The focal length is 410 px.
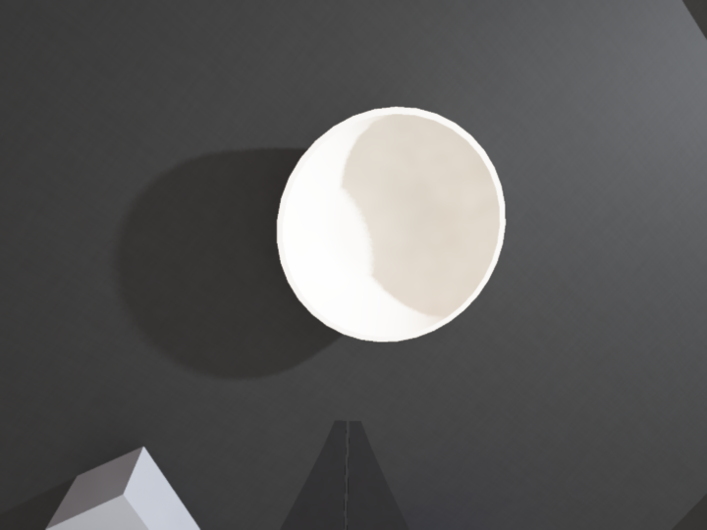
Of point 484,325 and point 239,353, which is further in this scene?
point 484,325

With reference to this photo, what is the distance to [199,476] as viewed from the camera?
10.65 inches

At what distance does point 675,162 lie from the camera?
0.921 feet

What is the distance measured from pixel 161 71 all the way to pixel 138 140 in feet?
0.121

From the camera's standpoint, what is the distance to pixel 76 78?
20.2cm

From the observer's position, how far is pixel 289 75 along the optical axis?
22.0 cm

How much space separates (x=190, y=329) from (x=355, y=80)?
0.562ft

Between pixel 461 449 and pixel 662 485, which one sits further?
pixel 662 485

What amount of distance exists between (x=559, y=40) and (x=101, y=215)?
27.8 centimetres

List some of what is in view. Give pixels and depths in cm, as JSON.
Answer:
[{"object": "bowl", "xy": [391, 224], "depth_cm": 24.8}]

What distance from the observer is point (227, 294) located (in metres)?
0.243

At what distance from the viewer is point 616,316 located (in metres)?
0.305

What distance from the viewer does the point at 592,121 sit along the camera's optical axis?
0.261 metres

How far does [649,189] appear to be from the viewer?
0.282 m

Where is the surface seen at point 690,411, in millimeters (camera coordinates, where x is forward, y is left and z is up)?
(346, -283, -123)

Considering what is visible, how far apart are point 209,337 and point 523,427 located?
0.240m

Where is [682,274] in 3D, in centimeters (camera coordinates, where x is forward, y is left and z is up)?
(30.7, -24.5, -0.7)

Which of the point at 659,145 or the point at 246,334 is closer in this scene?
the point at 246,334
